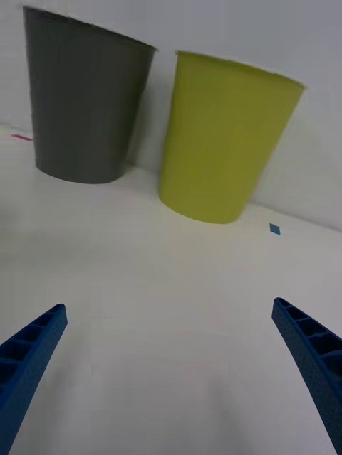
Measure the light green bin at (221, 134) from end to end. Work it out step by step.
Physical span ≈ 22.9 cm
Edge pixels: (202, 221), (242, 64)
Span in the image = sqrt((242 - 202)^2 + (221 - 64)^2) = 162 px
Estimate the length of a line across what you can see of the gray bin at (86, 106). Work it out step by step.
Physical span ≈ 23.2 cm
Edge pixels: (52, 175), (90, 24)
Span in the image = sqrt((90 - 52)^2 + (175 - 24)^2) = 156 px
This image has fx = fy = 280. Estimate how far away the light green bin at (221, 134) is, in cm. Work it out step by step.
Depth = focal length * physical span / span in the image = 280 * 22.9 / 162 = 39.6 cm
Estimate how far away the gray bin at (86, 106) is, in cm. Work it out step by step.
Depth = focal length * physical span / span in the image = 280 * 23.2 / 156 = 41.6 cm
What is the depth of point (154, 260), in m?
0.336
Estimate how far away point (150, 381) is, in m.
0.204
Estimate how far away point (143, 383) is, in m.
0.201
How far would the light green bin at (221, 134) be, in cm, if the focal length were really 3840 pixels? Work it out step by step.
Depth = focal length * physical span / span in the image = 3840 * 22.9 / 162 = 542.8 cm
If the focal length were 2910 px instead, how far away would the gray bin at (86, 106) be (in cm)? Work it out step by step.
Depth = focal length * physical span / span in the image = 2910 * 23.2 / 156 = 432.8 cm
